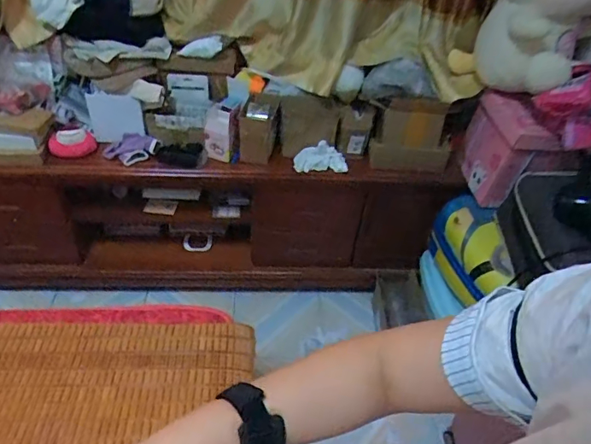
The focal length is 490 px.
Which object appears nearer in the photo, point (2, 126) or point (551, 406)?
point (551, 406)

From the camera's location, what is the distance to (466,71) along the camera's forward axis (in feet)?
5.188

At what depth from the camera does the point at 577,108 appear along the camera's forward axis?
48.10 inches

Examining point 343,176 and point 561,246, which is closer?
point 561,246

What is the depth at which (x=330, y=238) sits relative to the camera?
1.654 metres

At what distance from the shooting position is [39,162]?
4.290 feet

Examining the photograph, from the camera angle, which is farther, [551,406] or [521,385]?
[521,385]

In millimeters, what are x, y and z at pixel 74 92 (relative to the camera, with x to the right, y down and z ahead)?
(-620, -363, 1372)

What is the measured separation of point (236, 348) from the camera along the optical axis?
0.984m

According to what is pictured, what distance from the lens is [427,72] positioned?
1.435m

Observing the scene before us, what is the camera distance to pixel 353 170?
1.492 metres

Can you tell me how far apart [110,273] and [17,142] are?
555 mm

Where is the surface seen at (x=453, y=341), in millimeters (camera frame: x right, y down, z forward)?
(107, 82, 333)

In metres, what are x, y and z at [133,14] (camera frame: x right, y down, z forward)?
(-0.411, -0.526, 1.241)

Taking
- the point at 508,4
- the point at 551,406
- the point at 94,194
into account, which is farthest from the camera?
the point at 94,194

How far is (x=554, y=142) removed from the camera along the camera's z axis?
1.276 metres

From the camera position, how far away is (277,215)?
1.557 m

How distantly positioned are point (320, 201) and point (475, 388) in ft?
3.979

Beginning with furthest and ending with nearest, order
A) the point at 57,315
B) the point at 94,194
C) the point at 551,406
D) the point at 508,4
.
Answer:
the point at 94,194 > the point at 508,4 > the point at 57,315 > the point at 551,406

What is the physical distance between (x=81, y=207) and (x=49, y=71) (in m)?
0.430

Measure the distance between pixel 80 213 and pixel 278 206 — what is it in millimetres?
643

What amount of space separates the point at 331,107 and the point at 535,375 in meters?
1.182

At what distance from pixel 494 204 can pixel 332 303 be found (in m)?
0.715
